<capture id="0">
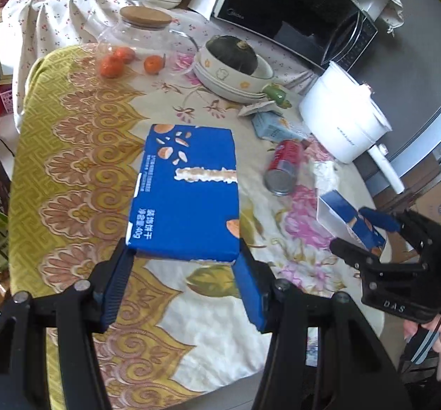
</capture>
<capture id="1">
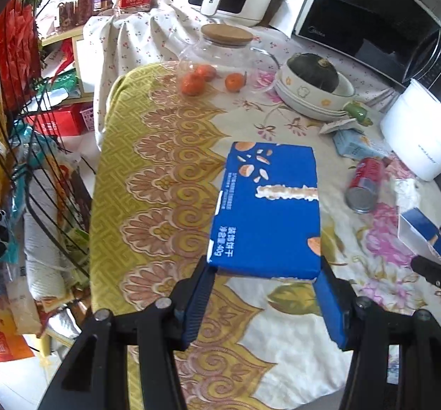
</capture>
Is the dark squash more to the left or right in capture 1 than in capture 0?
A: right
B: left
A: right
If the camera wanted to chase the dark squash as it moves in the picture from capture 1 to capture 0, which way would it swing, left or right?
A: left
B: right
A: left
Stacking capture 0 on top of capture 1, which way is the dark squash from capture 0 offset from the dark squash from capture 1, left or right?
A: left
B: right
A: left
